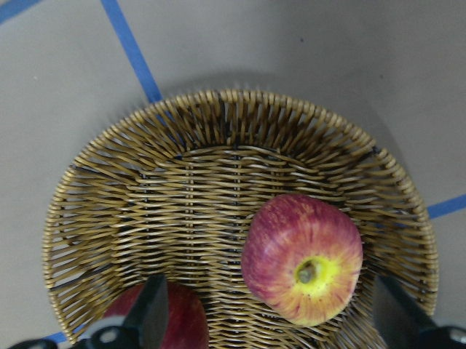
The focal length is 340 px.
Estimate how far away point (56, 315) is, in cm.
22.9
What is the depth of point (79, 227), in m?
0.23
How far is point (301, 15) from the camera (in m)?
0.21
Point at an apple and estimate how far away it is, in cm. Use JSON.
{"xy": [301, 256], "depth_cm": 17.2}
